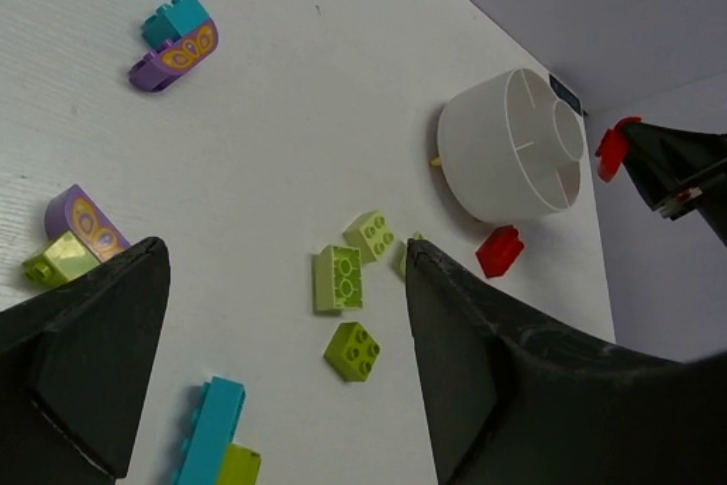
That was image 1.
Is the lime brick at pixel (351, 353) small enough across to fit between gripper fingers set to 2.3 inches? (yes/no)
yes
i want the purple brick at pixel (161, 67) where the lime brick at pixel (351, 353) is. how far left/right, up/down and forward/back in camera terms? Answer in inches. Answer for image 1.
right: 4.8 inches, down: 7.7 inches and forward: 2.4 inches
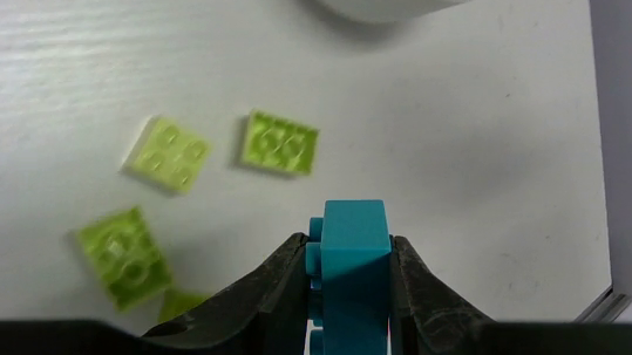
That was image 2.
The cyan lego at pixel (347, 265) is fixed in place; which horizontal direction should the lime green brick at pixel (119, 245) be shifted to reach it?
right
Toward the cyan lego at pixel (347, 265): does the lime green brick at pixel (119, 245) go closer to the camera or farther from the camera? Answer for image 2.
closer
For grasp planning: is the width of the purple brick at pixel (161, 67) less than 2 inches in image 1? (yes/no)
yes
